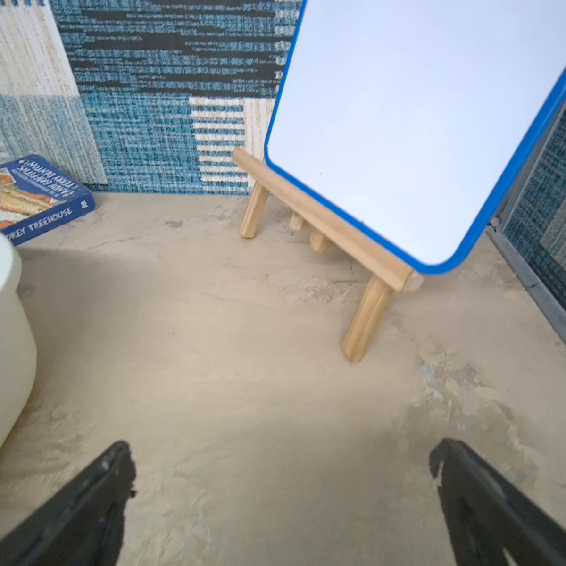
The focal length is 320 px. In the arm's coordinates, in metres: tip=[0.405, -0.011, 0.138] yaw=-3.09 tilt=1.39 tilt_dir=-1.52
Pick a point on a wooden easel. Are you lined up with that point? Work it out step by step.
Wooden easel: pixel (395, 278)
Going straight down, the gripper lands: below the picture
Gap right in the picture ≈ 0.060 m
Gap up in the picture ≈ 0.105 m
Picture right, in the arm's axes = (cos(yaw), sin(yaw)) = (cos(-3.09), sin(-3.09)) = (-0.999, -0.052)
Picture up, in the arm's axes = (-sin(yaw), cos(yaw)) = (0.052, -0.999)
Move = gap right * picture right + gap up * picture up = 0.060 * (-0.999, -0.052) + 0.105 * (0.052, -0.999) = (-0.054, -0.108) m
Goal = tip + move = (0.405, -0.011) + (-0.054, -0.108) = (0.351, -0.119) m
Length of the move = sqrt((-0.054)^2 + (-0.108)^2) = 0.121 m
Lined up (within 0.02 m)? 0.121 >= 0.02, so no
